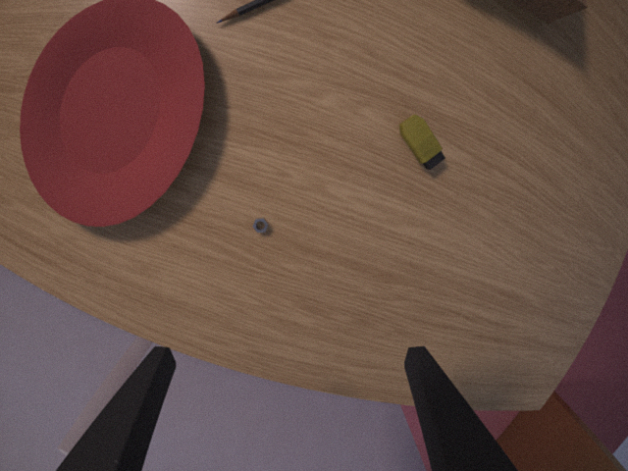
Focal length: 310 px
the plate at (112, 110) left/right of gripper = left
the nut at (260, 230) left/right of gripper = left
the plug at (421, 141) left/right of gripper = right
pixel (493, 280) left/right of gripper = right
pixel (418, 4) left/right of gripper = right
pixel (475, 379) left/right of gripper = right
